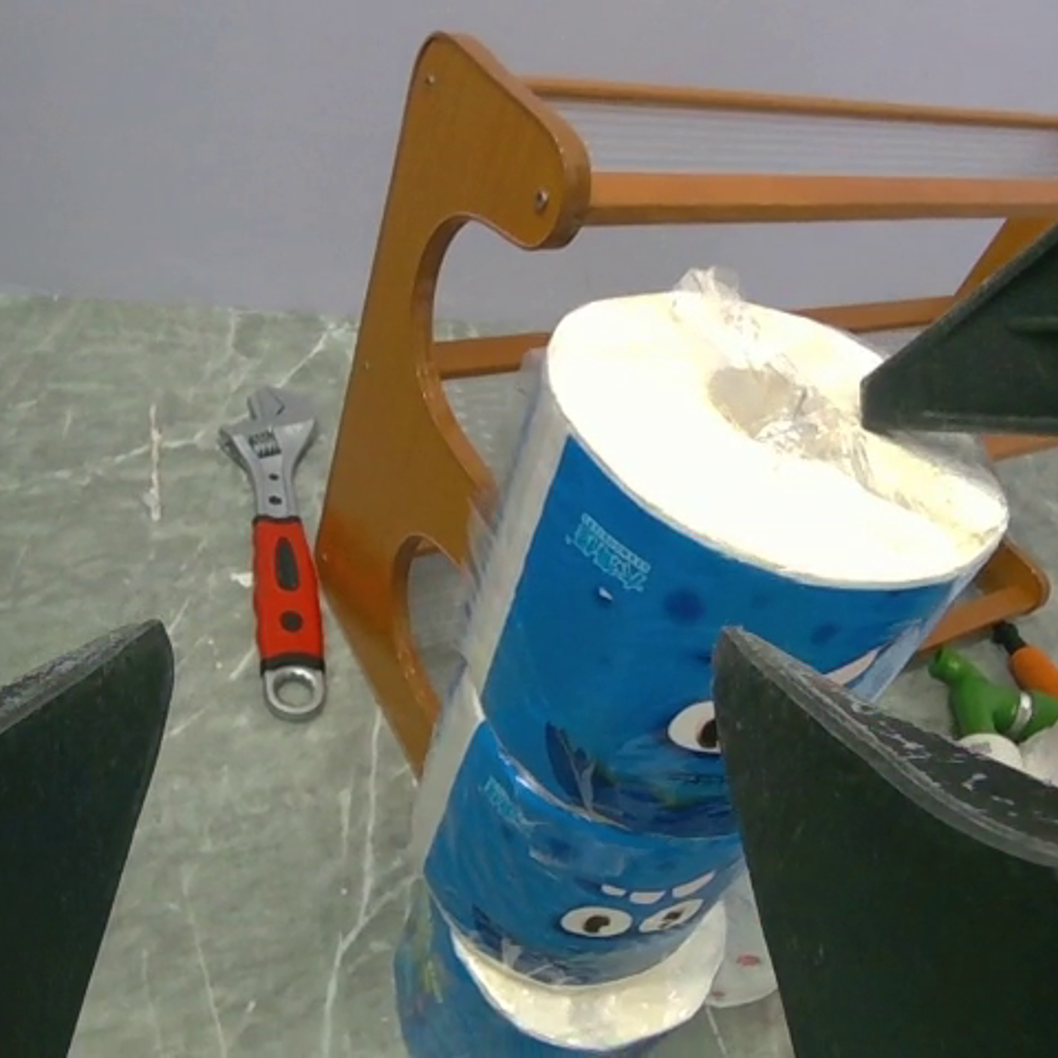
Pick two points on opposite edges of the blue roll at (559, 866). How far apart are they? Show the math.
Real size ≈ 9.0 cm
Endpoints: (443, 802), (686, 936)
Apparent size = √((686 − 443)² + (936 − 802)²) = 277 px
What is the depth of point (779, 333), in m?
0.25
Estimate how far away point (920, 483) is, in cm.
21.5
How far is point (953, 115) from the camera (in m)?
0.51
